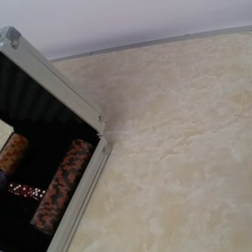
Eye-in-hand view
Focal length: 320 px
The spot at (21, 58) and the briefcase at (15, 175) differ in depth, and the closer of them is the spot at (21, 58).
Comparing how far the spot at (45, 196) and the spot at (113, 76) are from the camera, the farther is the spot at (113, 76).
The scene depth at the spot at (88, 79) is 0.64 m.
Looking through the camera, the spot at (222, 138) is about 0.42 m away.
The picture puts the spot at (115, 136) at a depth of 0.51 m.
